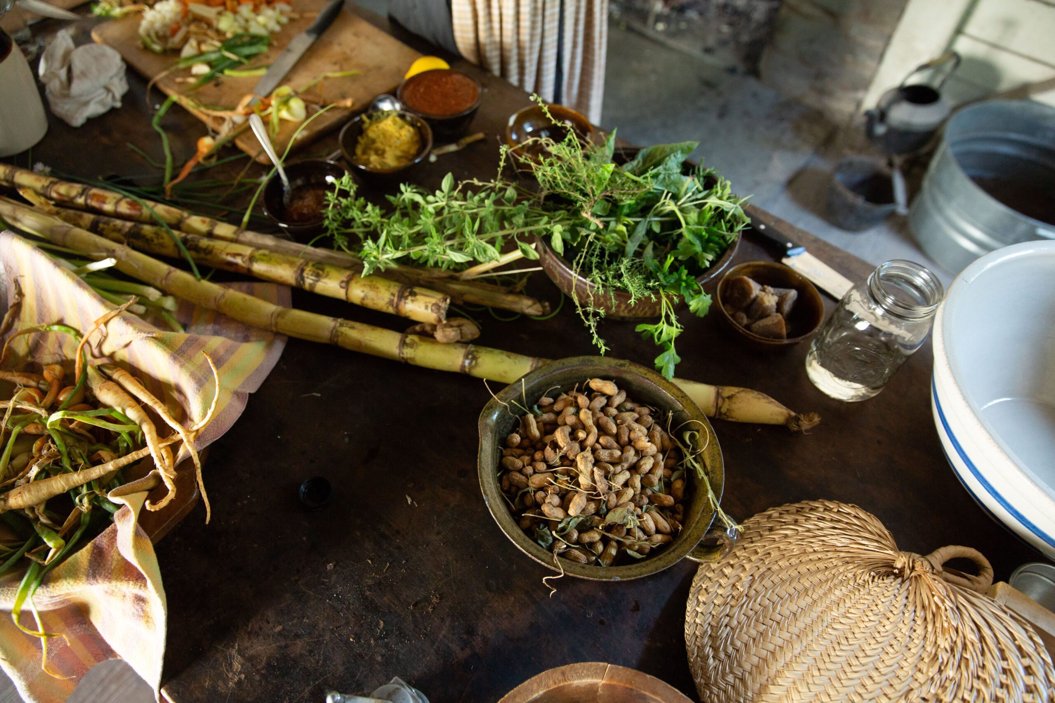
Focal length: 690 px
[INFO] the bowl of peanuts at (603, 470) width (real) (cm): 21.7
[INFO] the bundle of sugar cane at (264, 266) distance to camera (cm): 69.3
[INFO] breadth of the glass mason jar (cm): 7.9
[INFO] distance from camera to the glass mason jar (cm): 62.0
[INFO] the glass mason jar length (cm): 14.5
[INFO] the fresh herb bunch camera distance (cm): 62.0
[INFO] the fresh herb bunch length (cm): 36.9
